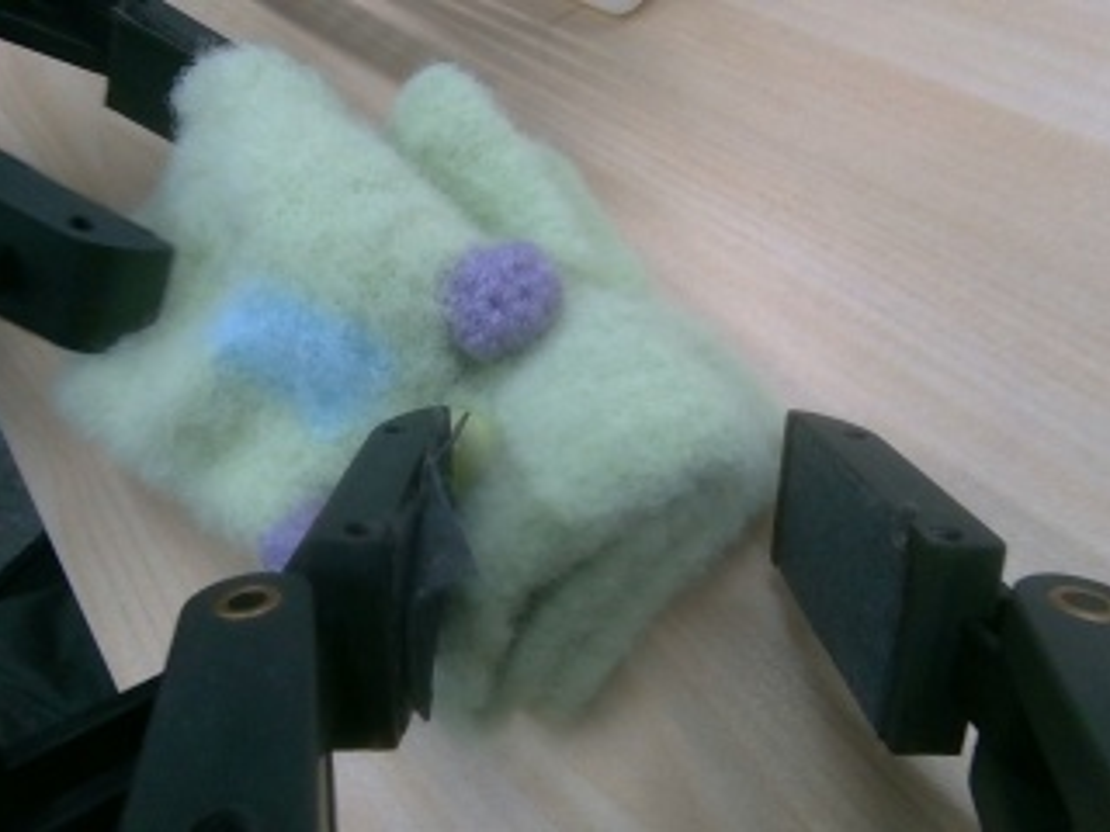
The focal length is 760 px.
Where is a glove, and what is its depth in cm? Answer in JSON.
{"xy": [407, 275], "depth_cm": 11.0}
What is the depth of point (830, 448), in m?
0.084
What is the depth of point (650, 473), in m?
0.099
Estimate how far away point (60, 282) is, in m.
0.107
